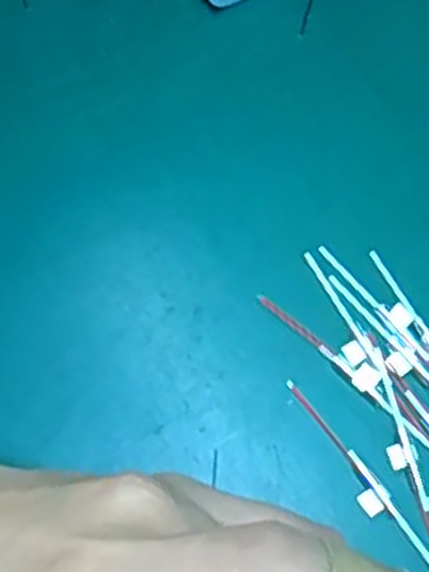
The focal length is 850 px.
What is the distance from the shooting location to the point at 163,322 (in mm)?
326

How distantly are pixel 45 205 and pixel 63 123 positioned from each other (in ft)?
0.122

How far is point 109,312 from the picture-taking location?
0.327 m

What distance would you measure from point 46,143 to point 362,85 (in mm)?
134

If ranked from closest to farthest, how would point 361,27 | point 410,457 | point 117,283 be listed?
point 410,457 < point 117,283 < point 361,27

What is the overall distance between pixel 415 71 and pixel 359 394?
0.147m

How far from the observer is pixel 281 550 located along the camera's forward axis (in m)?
0.169

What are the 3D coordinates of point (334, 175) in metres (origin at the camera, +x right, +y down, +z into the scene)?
(0.049, -0.045, 0.344)

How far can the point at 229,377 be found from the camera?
318 millimetres

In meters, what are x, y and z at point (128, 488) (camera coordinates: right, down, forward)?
(-0.019, 0.046, 0.195)

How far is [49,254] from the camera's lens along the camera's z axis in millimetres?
337

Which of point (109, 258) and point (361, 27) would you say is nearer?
point (109, 258)

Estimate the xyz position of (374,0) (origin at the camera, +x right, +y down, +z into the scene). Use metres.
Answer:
(0.070, -0.126, 0.375)

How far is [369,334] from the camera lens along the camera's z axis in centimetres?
31.8

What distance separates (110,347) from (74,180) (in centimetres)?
7.3

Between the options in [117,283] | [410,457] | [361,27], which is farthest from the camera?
[361,27]

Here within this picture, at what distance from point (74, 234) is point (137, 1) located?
113mm

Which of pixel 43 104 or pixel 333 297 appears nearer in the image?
pixel 333 297

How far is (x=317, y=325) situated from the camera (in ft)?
1.050

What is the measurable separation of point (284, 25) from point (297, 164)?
6.8 centimetres

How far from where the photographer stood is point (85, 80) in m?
0.363

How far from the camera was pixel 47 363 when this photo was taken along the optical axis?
0.321 metres

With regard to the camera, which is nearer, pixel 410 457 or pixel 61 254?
pixel 410 457
